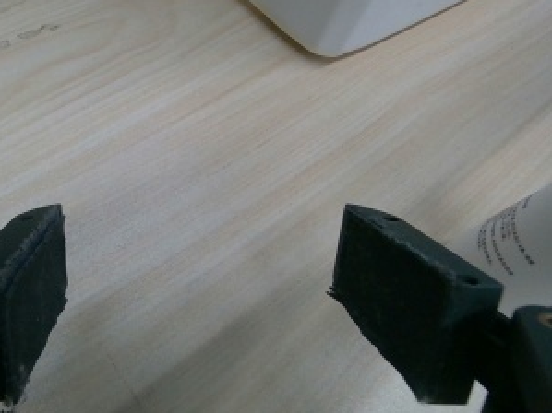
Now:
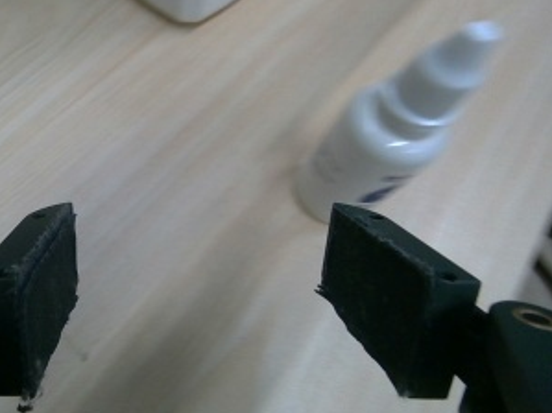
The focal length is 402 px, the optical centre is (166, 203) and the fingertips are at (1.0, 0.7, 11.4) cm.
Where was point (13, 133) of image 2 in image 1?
[112, 137]
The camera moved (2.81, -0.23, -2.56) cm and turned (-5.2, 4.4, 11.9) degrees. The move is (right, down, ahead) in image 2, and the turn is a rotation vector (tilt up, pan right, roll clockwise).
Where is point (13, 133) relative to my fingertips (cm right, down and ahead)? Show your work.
Match in image 1: (112, 137)
Lens distortion: small
With the camera's turn undone = (112, 137) rotated by (5.2, -4.4, -11.9) degrees = (62, 114)
Disparity in x = 62 - 13 = 49 px
Pixels from centre = 62 - 166 = -104 px
Depth = (focal length × move right - pixels from centre × move ahead) / disparity = (402 × 2.81 - (-104) × (-2.56)) / 49 = (1129.62 - 266.24) / 49 = 863.38 / 49 = 17.6 cm
Right of the camera = (x - centre x) × depth / focal length = (13 - 166) × 17.6 / 402 = -6.7 cm
Down from the camera = (y - centre y) × depth / focal length = (133 - 203) × 17.6 / 402 = -3.1 cm
From the fingertips = (right, down, depth) - fingertips = (-6.7, -3.1, 17.6) - (1.0, 0.7, 11.4) = (-7.7, -3.8, 6.2) cm
Is that point where the fingertips would close? no
